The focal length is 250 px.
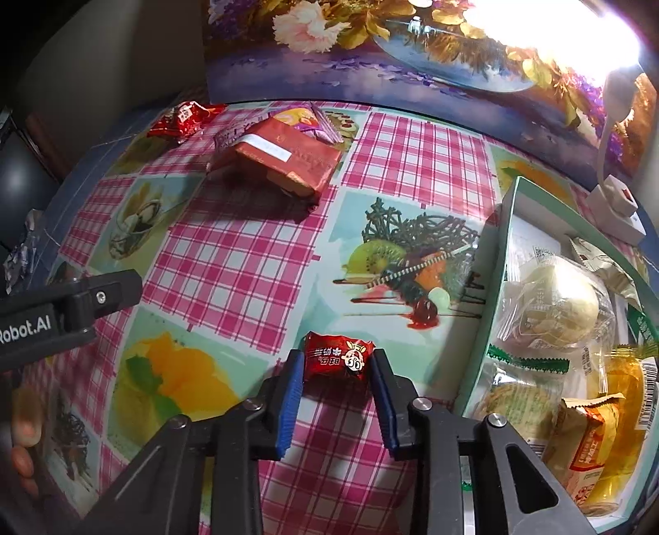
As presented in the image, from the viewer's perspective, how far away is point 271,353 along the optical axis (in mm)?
132

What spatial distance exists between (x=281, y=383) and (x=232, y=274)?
8.8 centimetres

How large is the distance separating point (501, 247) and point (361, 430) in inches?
5.18

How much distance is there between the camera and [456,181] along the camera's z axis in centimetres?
17.3

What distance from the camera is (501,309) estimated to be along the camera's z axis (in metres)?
0.116

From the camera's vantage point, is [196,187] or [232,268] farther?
[196,187]

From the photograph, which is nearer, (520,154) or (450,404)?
(450,404)

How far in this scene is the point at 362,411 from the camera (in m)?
0.118

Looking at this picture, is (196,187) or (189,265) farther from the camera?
(196,187)

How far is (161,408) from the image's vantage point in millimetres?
121

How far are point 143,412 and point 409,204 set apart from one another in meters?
0.234

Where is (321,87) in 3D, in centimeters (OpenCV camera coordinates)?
(-1.3, -22.9, 21.9)

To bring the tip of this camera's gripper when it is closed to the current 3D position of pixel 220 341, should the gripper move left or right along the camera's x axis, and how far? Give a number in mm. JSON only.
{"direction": "left", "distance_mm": 68}

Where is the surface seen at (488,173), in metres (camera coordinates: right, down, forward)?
(0.137, -0.104, 0.177)

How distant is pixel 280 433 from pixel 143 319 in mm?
144

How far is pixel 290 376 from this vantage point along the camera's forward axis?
9.7 centimetres

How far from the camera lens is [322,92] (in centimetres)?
22.4

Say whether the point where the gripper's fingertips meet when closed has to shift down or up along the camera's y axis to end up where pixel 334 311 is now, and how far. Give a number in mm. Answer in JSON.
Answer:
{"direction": "up", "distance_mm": 25}

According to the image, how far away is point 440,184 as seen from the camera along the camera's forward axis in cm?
17.1

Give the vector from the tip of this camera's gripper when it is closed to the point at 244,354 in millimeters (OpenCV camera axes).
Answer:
(-51, 0, 4)

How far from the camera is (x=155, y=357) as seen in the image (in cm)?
13.3

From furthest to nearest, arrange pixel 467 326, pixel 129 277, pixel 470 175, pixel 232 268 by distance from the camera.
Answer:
1. pixel 470 175
2. pixel 232 268
3. pixel 467 326
4. pixel 129 277

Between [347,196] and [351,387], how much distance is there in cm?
12.6

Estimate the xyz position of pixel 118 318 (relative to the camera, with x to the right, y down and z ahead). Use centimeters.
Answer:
(-17.1, 2.3, 14.6)

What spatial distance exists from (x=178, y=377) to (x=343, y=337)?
0.106 metres

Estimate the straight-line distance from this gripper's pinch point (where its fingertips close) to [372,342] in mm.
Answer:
22

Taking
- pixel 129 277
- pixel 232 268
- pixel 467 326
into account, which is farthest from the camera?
pixel 232 268
